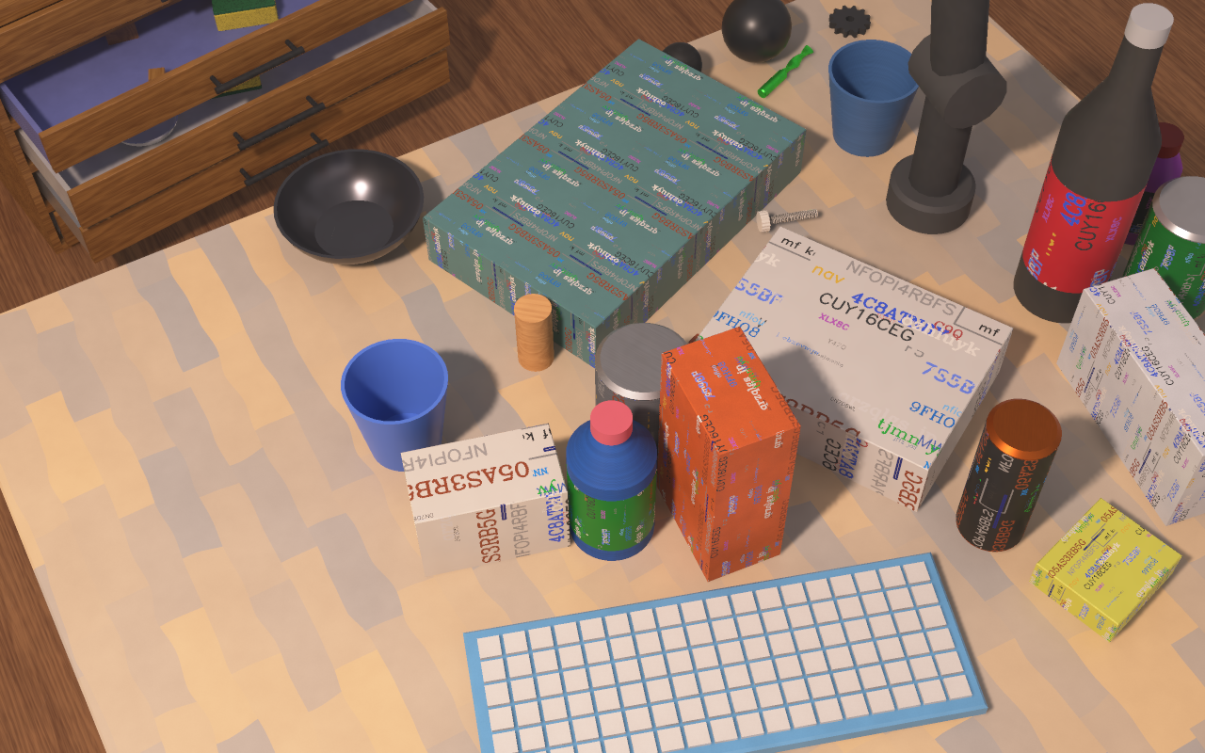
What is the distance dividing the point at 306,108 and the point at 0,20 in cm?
46.4

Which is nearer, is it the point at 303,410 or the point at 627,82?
the point at 303,410

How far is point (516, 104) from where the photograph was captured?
9.073ft

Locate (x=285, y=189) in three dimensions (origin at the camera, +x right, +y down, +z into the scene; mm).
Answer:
(-281, -166, 1390)

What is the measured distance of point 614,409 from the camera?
1.109 meters

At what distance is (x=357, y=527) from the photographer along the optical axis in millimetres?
1219

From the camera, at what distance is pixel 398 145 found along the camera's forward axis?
2.707m

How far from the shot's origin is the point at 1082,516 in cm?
122.0

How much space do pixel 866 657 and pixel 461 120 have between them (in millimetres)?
1795

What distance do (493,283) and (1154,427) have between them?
0.544m

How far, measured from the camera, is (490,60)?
283.6 centimetres

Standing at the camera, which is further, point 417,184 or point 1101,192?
point 417,184

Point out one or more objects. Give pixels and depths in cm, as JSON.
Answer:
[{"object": "box", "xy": [1104, 569], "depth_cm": 115.9}]

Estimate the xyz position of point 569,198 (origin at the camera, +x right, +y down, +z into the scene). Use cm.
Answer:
(-2.9, -15.4, 135.2)

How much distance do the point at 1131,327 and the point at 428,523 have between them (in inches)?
21.96

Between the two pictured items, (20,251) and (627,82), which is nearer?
(627,82)

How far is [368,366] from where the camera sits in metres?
1.230

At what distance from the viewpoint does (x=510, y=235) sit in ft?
4.350
